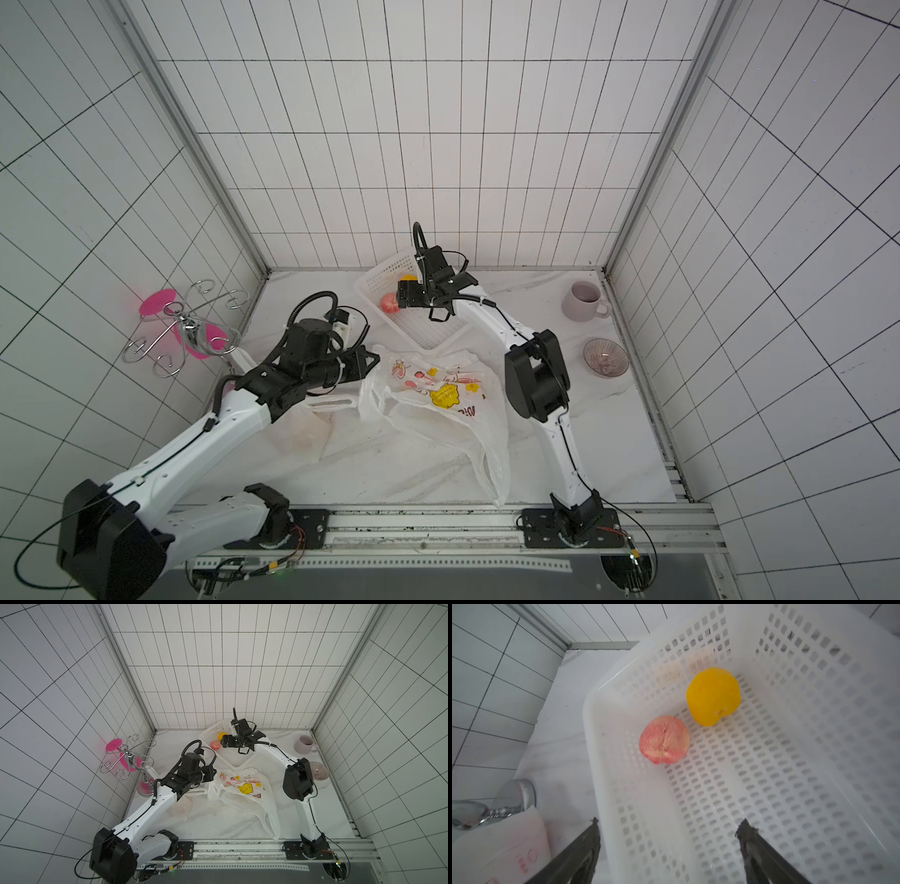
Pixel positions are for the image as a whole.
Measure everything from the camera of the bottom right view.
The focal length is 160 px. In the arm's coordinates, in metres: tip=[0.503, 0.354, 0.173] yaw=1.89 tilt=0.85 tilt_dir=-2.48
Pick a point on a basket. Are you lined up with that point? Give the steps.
Basket: pixel (851, 749)
Where the gripper would land if lowered straight down: (707, 814)
Error right in the image ≈ 0.170 m
Error up in the image ≈ 0.070 m
Image right, in the arm's axes = (cos(yaw), sin(yaw)) = (cos(1.89), sin(1.89)) = (-0.314, 0.949)
Image up, in the arm's axes = (-sin(yaw), cos(yaw)) = (-0.949, -0.314)
Move = error right × image right + error up × image up = 0.170 × (-0.314, 0.949) + 0.070 × (-0.949, -0.314) = (-0.120, 0.139) m
Goal = tip + move = (0.503, 0.354) + (-0.120, 0.139) = (0.383, 0.493) m
Length of the move = √((-0.120)² + 0.139²) = 0.184 m
Lined up (within 0.02 m)? 0.184 ≥ 0.02, so no
